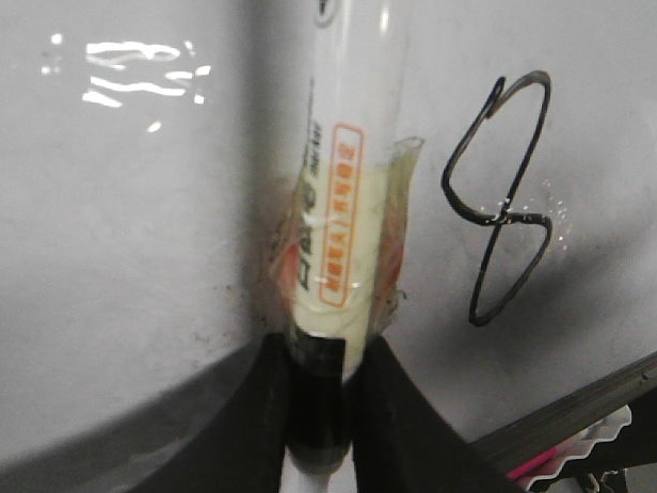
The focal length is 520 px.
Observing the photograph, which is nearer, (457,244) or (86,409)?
(86,409)

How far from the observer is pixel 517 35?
0.447 ft

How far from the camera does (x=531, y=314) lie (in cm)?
19.2

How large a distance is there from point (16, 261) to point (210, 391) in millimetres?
52

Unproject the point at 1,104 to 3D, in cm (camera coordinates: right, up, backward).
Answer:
(-5.0, 2.2, -8.0)

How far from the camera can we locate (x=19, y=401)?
9.9cm

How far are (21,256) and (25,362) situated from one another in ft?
0.068

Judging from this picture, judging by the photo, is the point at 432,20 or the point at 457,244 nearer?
the point at 432,20

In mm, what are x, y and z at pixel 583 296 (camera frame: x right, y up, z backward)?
(100, -19, -210)

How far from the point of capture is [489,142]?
0.476 ft

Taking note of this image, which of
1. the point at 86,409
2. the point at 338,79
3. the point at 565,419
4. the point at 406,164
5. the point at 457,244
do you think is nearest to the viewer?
the point at 338,79

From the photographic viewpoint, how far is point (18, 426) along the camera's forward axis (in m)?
0.101

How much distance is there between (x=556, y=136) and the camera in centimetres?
16.1

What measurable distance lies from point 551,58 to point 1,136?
136mm

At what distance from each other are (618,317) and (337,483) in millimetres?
150

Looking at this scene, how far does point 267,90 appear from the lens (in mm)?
103

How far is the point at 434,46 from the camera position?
0.122 m

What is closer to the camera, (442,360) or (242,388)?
(242,388)

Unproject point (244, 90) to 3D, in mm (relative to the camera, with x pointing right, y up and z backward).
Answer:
(-16, 30, -100)

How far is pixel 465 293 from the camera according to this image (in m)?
0.165

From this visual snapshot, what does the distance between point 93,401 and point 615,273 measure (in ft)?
0.653

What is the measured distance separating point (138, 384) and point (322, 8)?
0.083 m

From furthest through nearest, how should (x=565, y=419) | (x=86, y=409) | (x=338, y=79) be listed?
(x=565, y=419), (x=86, y=409), (x=338, y=79)
